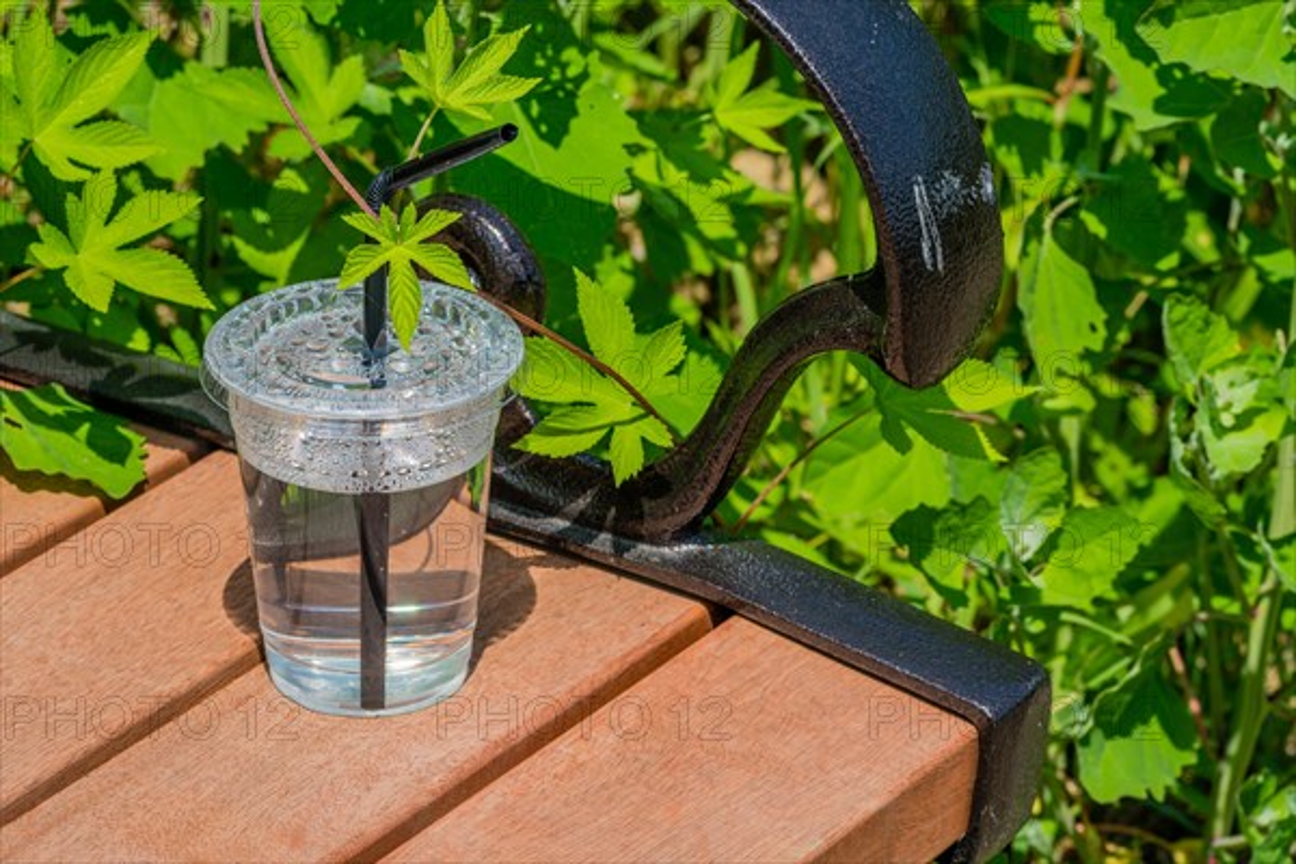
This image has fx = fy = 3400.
Query: Tell me the distance from the viewpoint to the point at (955, 528). Answer in centimetres.
Result: 133.1
Query: Tell me if the plastic cup is beyond 70 cm from the camera. Answer yes or no.
Result: Yes.
Query: What's the distance from my viewpoint to the black drinking straw (centimetres)?
Result: 104.3
Query: Calculate the distance from the black drinking straw @ (374, 357) to the point at (551, 616). Answer in centimetres.
Result: 13.7
Query: Is the clear plastic lid nearer to the camera than the point at (657, 171), or the other way round?
Result: clear plastic lid
Query: farther from camera: the point at (551, 616) than the point at (1083, 683)? Answer yes or no.
Result: No.
